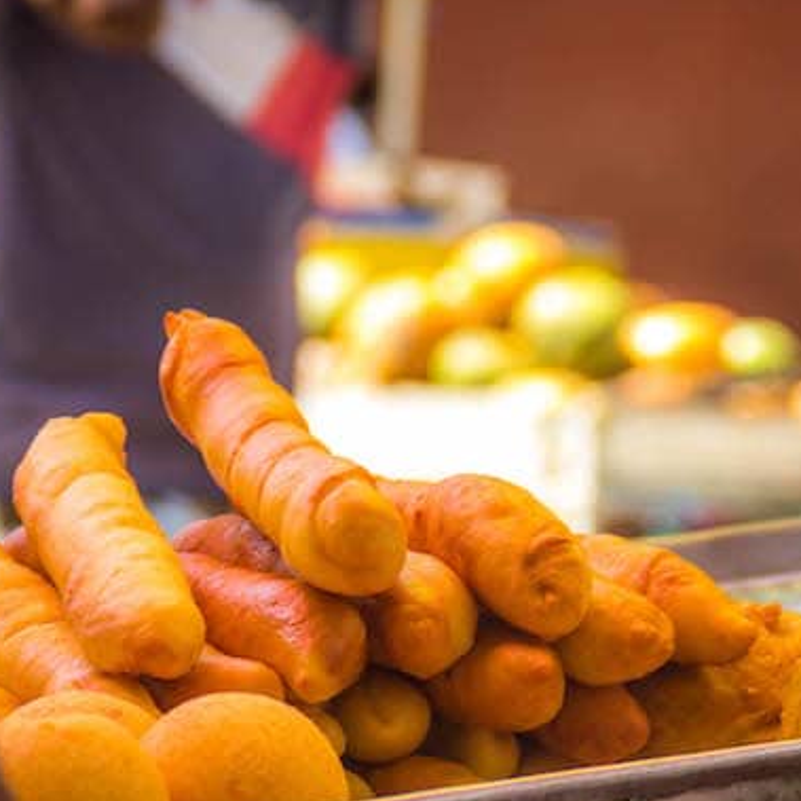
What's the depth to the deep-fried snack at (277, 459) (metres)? Close to 1.34 metres.
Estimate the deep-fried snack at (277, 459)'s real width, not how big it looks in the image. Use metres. I'd say 0.04 metres.
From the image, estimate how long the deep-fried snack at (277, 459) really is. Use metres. I'd put the deep-fried snack at (277, 459) at 0.12 metres.
